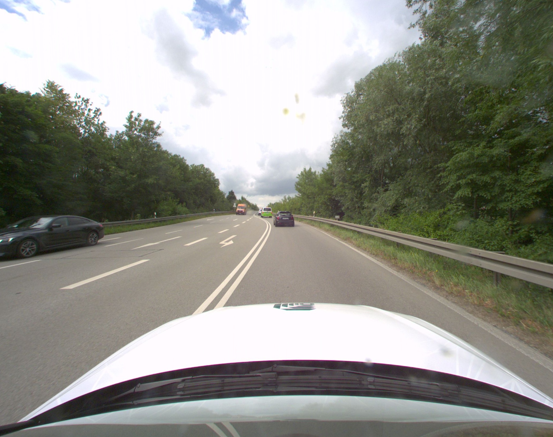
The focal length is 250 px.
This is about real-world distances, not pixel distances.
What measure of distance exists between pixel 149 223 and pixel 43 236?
15.6m

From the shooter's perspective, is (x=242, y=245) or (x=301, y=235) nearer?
(x=242, y=245)

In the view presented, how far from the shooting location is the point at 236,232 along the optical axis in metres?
17.1

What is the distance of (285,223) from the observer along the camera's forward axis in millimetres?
22338

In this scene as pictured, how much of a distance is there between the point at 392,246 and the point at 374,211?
929cm

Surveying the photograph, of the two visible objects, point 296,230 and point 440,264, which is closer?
point 440,264

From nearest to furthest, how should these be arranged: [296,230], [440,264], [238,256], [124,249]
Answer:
[440,264] → [238,256] → [124,249] → [296,230]

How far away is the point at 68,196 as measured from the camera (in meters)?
24.6

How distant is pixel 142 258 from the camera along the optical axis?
27.6ft

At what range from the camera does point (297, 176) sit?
1652 inches

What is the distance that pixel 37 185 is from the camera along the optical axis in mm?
19815

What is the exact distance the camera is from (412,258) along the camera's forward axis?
6371mm

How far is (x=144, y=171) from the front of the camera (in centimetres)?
2512

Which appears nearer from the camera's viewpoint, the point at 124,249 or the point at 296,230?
the point at 124,249

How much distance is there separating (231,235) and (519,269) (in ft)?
42.5

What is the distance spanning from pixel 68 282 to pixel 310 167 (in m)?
34.0

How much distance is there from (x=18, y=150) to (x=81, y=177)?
32.5ft

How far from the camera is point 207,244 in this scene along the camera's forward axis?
11.2m

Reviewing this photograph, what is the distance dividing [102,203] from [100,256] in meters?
24.7

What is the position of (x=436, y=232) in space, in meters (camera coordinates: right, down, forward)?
(6.46, 0.57, 9.74)

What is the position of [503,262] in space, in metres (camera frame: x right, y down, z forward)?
(3.62, 0.69, 3.80)

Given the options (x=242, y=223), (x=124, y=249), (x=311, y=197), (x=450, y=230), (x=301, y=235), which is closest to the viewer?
(x=450, y=230)

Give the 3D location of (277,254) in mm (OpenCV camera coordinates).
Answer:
(70, 1181, 8490)
